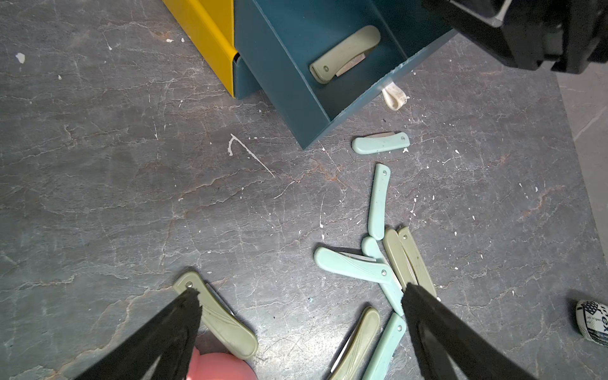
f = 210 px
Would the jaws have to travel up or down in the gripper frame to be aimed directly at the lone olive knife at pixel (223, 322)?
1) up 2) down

2) down

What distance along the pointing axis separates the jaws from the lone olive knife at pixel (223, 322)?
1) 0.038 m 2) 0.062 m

2) 0.062 m

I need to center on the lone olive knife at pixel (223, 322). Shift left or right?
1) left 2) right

1) left

